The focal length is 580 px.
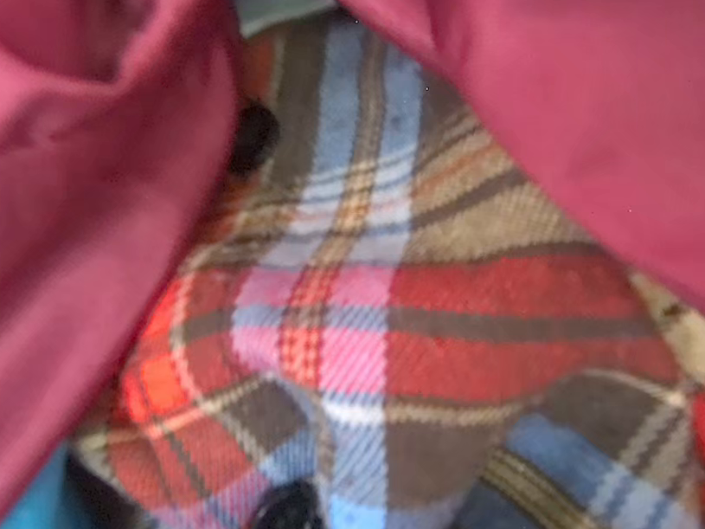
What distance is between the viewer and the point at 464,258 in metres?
0.071

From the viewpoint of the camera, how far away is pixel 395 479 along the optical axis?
0.066 metres

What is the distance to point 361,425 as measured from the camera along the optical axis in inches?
2.53

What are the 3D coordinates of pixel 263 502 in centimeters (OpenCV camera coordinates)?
(-1.2, 3.0, 8.3)

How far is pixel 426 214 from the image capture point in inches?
3.03

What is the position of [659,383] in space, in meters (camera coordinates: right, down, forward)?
(0.039, 0.014, 0.075)

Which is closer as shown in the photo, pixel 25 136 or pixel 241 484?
pixel 25 136

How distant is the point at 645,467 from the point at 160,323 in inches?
2.56

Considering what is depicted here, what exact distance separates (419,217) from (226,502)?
0.146 feet

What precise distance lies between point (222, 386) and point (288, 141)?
3.8 cm

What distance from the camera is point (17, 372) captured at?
0.071m

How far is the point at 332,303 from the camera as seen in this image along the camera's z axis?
67 millimetres

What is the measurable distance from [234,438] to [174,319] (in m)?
0.017

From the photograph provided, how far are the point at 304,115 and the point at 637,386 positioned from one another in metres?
0.061

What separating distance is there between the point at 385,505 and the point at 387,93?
0.182 ft

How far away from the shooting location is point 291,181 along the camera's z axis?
0.090 m

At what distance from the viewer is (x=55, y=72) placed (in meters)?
0.061

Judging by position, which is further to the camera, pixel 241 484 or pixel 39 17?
pixel 241 484

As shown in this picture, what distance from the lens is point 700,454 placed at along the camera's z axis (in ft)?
0.255

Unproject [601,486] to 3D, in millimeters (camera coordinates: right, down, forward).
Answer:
(33, 27, 78)
